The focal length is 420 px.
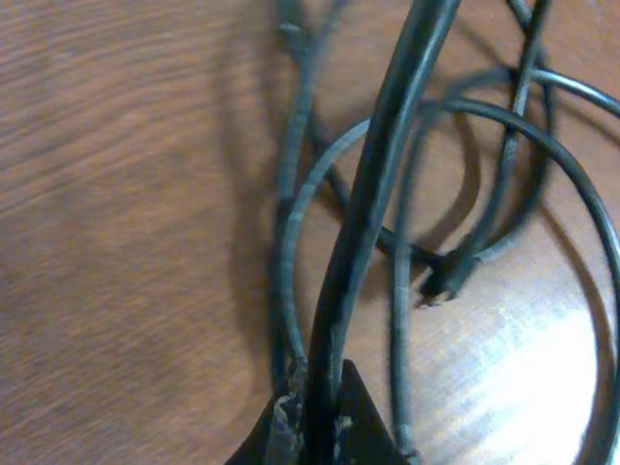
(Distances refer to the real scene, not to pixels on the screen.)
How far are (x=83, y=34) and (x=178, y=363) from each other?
4.97 inches

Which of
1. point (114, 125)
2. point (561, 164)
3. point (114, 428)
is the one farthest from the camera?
point (561, 164)

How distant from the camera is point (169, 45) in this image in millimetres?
164

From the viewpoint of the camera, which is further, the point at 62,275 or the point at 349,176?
the point at 349,176

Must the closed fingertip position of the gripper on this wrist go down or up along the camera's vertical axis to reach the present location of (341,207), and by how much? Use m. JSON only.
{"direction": "up", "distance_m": 0.043}

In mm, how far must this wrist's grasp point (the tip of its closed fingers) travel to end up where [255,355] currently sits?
49

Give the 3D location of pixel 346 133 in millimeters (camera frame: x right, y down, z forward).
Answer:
(15, -39, 165)

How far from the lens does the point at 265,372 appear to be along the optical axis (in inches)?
5.44

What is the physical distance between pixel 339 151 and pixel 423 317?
70mm

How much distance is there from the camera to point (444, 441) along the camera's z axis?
14.0 cm

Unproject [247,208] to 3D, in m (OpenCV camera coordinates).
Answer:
(-0.022, -0.009, 0.152)

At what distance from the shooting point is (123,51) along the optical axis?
16.1cm

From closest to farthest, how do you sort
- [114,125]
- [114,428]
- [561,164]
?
[114,428]
[114,125]
[561,164]

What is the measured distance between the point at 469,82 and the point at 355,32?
0.177 feet

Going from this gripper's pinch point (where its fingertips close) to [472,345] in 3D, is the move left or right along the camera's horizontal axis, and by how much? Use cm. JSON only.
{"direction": "right", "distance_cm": 5.5}

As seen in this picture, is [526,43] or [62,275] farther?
[526,43]

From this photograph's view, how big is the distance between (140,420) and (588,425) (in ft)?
0.512

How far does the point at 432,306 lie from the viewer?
0.151 m

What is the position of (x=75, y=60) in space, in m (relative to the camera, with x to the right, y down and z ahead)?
(-0.086, -0.063, 0.157)

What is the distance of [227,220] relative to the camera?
5.89 inches

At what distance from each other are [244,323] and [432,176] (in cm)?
9.1

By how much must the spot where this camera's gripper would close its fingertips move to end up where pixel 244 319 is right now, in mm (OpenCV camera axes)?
(-25, -5, 46)

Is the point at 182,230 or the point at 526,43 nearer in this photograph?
the point at 182,230

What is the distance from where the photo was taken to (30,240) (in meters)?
0.139

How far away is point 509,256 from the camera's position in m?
0.161

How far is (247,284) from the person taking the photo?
14.5cm

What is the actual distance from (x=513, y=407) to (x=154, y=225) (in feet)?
0.465
